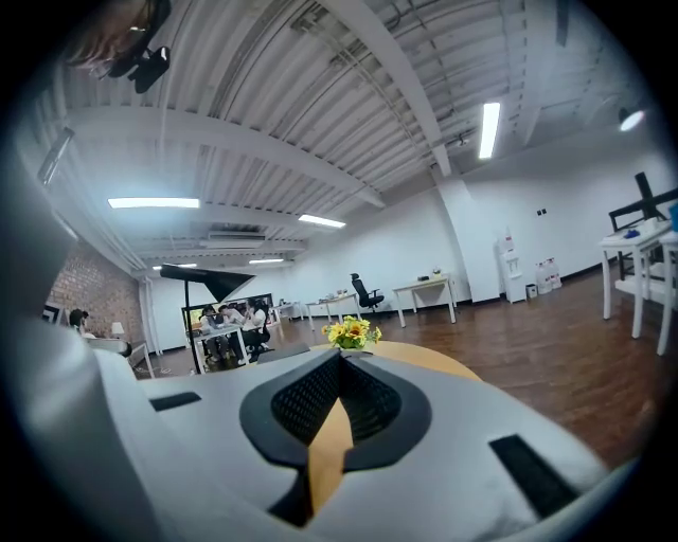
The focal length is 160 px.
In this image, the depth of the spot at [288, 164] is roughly 2.00 meters.
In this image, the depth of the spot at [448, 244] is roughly 3.39 meters.
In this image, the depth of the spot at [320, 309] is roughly 6.03 meters.
